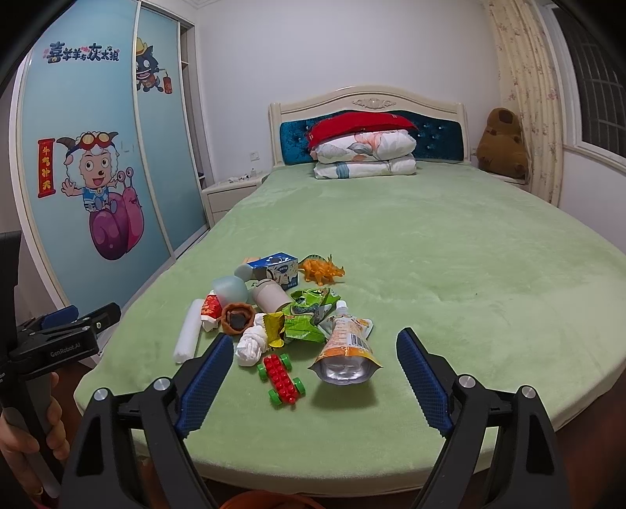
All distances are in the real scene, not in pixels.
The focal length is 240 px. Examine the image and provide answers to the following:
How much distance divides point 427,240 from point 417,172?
1155 millimetres

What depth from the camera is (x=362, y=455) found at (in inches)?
6.96

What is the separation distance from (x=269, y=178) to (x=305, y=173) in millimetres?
269

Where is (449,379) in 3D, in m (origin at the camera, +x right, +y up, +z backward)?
(0.052, -0.042, -0.076)

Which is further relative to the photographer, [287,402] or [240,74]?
[240,74]

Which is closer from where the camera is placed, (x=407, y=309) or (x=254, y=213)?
(x=407, y=309)

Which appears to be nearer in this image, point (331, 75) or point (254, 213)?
point (254, 213)

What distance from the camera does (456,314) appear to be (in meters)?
0.319

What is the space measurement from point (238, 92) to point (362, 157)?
136.0 cm

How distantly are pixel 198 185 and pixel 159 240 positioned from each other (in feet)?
2.433

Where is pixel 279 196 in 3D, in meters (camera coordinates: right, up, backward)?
(-0.174, 0.365, -1.112)

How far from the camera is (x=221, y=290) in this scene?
363 millimetres

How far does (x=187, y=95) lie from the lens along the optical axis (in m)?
1.503

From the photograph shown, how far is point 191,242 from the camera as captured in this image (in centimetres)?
178.0

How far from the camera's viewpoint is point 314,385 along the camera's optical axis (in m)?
0.256

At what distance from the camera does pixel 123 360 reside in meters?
0.300

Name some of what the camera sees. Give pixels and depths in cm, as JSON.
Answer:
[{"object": "pale green fleece cover", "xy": [430, 243], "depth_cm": 53.8}, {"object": "brown plush bear", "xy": [502, 141], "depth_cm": 139.7}, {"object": "red pillow", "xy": [361, 125], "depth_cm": 127.7}]

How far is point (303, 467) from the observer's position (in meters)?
0.174
